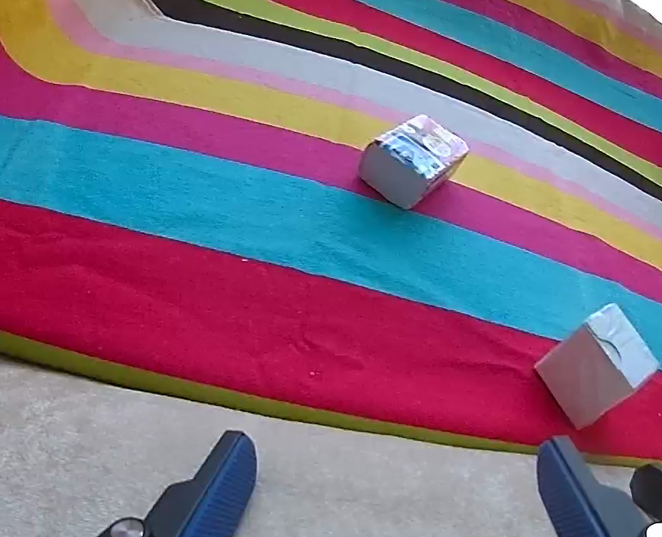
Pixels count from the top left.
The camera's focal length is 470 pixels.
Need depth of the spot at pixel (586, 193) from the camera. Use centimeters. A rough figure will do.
I'd estimate 34 centimeters.

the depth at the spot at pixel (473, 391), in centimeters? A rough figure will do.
The camera is 19 centimeters from the spot at pixel (473, 391).

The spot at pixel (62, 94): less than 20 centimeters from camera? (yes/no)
No

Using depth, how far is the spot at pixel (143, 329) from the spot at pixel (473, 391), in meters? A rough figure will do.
It's about 0.14 meters.

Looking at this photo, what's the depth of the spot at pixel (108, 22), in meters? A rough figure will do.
About 0.30 meters from the camera.

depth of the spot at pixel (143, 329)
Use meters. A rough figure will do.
I'd estimate 0.17 meters.

